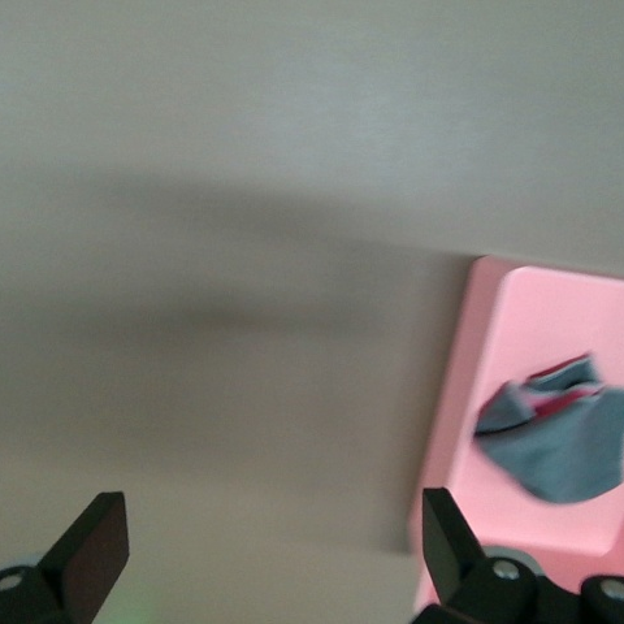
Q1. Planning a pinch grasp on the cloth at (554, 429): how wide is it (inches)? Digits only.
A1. 5.4

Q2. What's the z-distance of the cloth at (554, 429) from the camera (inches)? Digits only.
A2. 17.7

